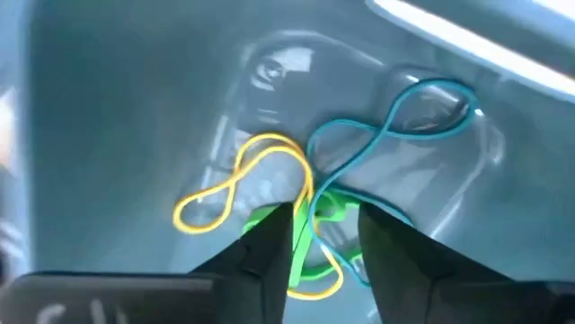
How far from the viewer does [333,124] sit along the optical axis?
12.0cm

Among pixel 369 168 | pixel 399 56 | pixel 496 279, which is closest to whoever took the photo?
pixel 496 279

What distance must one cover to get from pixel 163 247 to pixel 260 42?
3.99 inches

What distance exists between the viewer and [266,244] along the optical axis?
72 millimetres

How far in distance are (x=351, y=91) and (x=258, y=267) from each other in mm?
79

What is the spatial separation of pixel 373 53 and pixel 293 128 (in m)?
0.04

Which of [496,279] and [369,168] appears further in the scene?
[369,168]

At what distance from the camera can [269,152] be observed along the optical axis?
0.414 feet

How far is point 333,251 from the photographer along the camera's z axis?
0.473 feet

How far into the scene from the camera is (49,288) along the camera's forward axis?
36 mm

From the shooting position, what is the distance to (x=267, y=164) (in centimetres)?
13.2

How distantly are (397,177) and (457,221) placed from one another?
35 mm

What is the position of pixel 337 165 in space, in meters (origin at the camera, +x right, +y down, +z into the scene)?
(0.021, 0.000, 0.128)

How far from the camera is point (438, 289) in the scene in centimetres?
5.5

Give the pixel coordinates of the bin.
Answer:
[135, 107]

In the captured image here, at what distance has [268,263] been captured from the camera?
0.06 m

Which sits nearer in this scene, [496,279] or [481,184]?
[496,279]

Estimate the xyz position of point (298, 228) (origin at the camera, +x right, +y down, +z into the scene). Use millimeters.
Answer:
(4, 30, 139)
